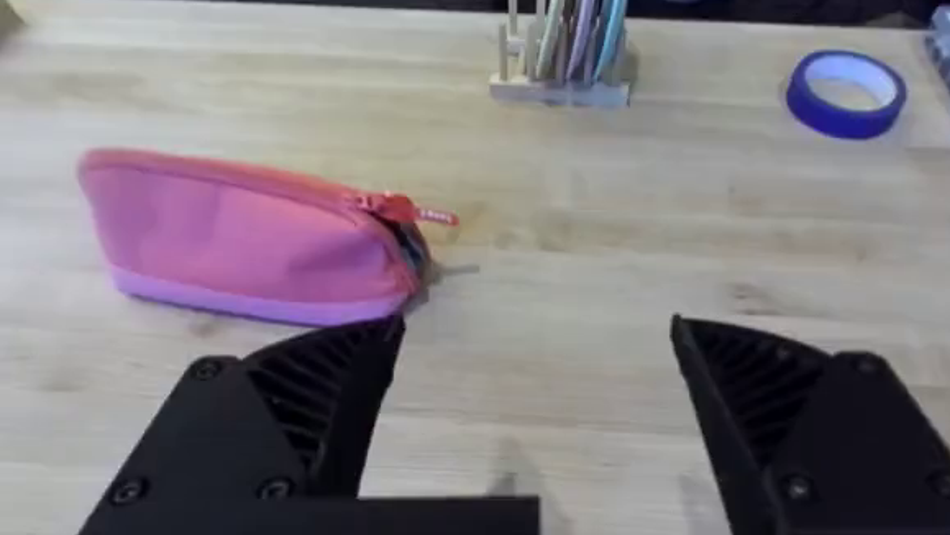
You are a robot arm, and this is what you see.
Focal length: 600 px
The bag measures 103 millimeters across.
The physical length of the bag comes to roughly 223 millimeters.
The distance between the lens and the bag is 384 millimeters.
